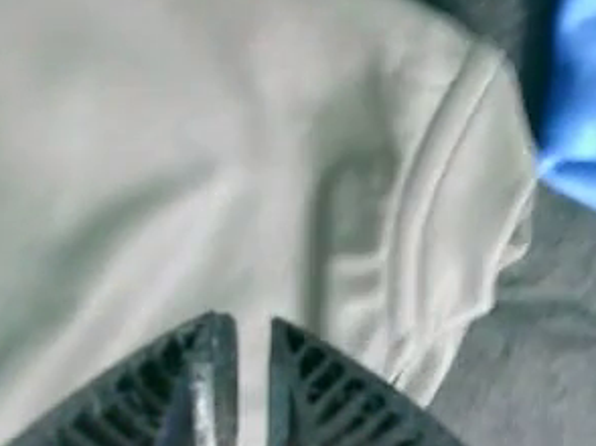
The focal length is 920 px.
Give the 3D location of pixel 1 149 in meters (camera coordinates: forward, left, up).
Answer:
(0.234, 0.076, 0.019)

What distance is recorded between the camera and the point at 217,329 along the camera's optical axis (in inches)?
5.03

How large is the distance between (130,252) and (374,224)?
6.3 cm

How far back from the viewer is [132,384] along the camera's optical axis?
114 millimetres

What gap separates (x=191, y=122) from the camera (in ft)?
0.773

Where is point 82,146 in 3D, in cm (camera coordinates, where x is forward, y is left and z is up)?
(23.4, 5.5, 2.0)

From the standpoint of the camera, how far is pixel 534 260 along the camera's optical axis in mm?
252

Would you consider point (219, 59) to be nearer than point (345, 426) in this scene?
No

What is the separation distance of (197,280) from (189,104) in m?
0.045

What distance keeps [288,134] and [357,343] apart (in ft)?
0.188

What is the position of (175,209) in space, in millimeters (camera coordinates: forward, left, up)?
(229, 31, 3)

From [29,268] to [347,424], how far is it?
0.145 metres

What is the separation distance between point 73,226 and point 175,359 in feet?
0.387

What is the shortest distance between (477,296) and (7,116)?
132mm

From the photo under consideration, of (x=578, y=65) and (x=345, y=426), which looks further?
(x=578, y=65)

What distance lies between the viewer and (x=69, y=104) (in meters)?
0.233

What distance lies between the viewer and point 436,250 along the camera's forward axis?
242 mm

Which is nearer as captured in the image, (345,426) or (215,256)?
(345,426)

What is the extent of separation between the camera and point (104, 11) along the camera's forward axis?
0.229 m

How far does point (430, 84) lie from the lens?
9.28 inches

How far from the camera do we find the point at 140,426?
10.7 centimetres
